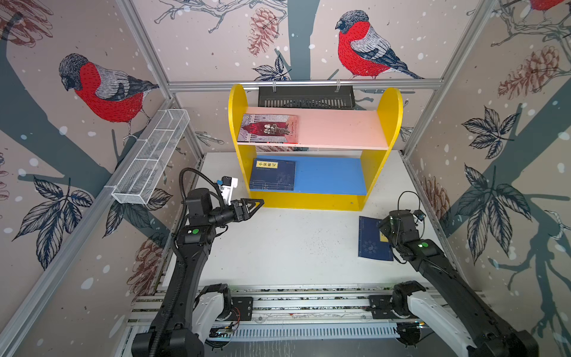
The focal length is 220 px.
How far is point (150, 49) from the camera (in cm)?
81.6
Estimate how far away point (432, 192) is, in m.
1.042
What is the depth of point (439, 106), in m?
0.999
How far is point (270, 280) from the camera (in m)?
0.809
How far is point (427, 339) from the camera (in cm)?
69.1
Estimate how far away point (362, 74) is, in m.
0.942
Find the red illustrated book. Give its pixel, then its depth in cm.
(255, 128), 73.3 cm
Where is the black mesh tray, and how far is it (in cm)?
(285, 97), 97.4 cm
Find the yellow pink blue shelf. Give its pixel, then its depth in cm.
(338, 153), 121.4 cm
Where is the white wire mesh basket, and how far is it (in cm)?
(141, 180), 72.2 cm
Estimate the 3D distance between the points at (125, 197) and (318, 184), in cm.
67.3
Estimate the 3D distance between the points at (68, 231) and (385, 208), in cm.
110.1
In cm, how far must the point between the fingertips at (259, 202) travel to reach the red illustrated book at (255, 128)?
25.3
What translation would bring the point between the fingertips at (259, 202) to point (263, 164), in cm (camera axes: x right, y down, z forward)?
-1.4, -13.8, 20.4
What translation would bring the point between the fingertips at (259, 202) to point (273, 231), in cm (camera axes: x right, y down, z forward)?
3.3, 15.2, 19.5
